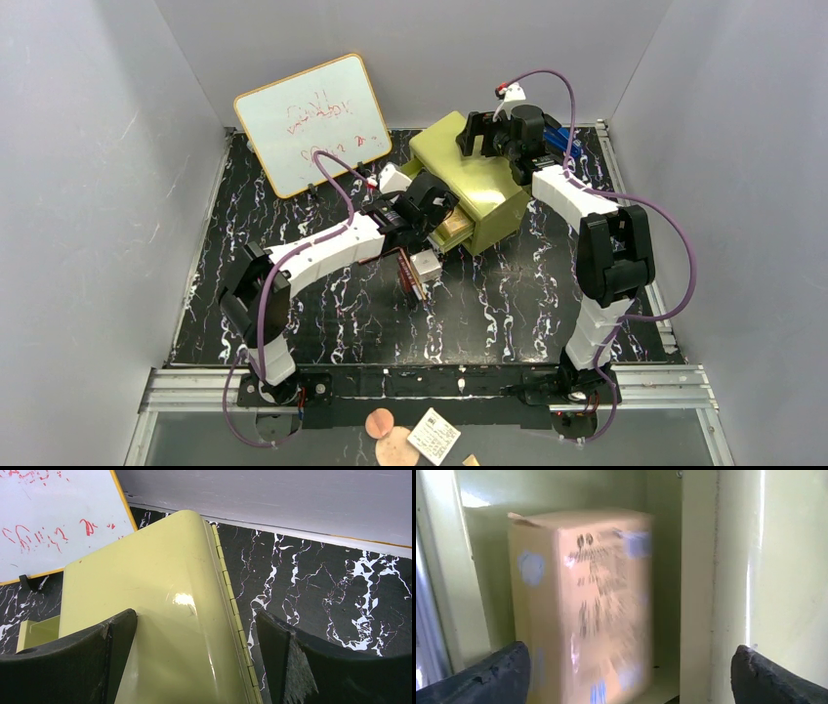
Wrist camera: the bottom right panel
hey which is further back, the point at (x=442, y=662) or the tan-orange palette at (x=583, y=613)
the tan-orange palette at (x=583, y=613)
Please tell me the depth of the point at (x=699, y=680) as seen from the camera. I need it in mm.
176mm
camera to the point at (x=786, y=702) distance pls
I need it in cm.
9.3cm
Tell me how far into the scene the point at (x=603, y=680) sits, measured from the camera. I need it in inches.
7.1in
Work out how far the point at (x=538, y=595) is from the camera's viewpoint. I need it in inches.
6.5in
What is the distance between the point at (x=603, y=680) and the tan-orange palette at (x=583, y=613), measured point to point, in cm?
3.5cm
